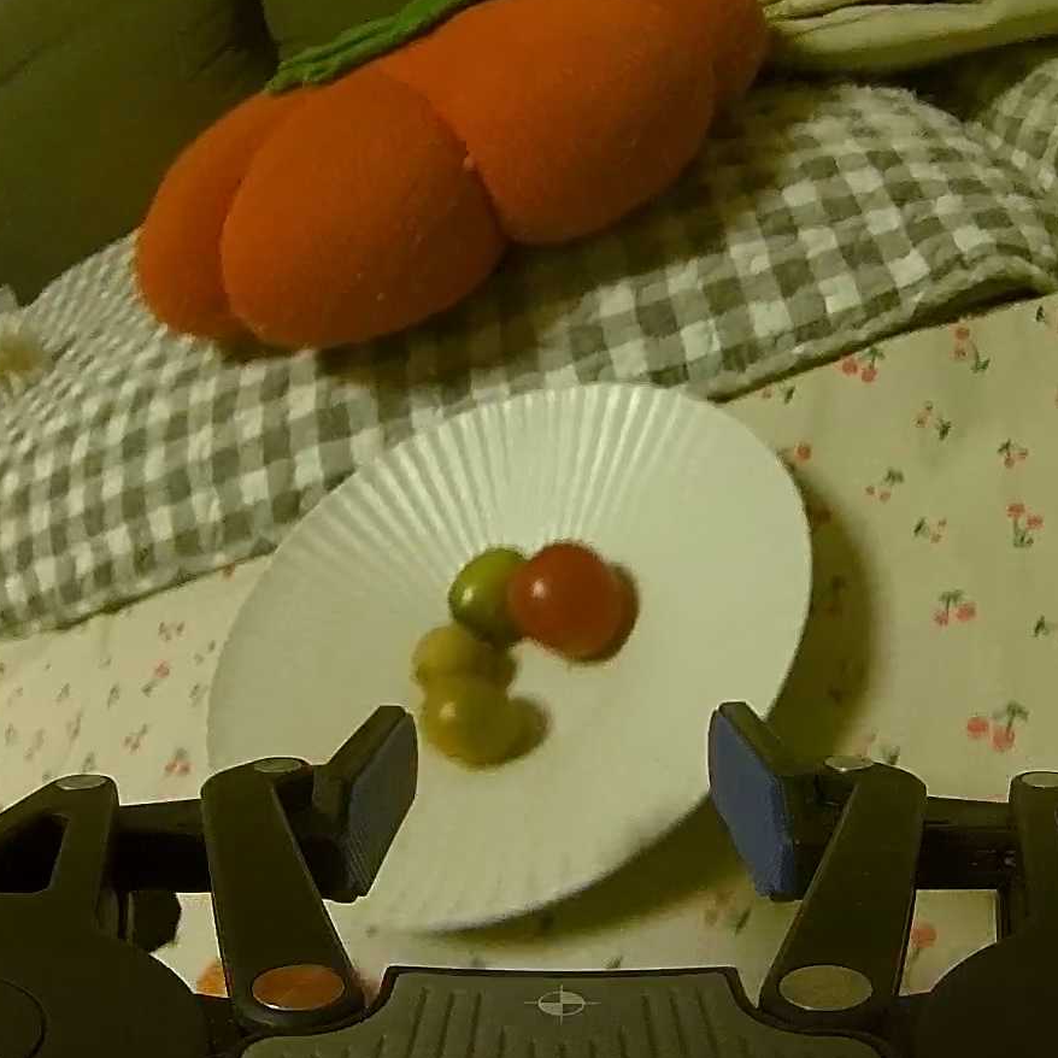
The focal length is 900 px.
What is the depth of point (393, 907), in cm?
21.7
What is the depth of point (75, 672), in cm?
41.6
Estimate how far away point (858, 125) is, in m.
0.405
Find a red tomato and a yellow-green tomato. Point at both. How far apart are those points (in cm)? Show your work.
Red tomato: pixel (565, 598), depth ≈ 28.2 cm
Yellow-green tomato: pixel (478, 598), depth ≈ 30.3 cm
Offset in the image plane ≈ 2.9 cm
Depth offset = 30.3 − 28.2 = 2.1 cm
Total distance = √(offset in the image plane² + depth offset²) = √(2.9² + 2.1²) = 3.6 cm
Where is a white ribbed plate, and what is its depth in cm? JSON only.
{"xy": [653, 477], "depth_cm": 31.0}
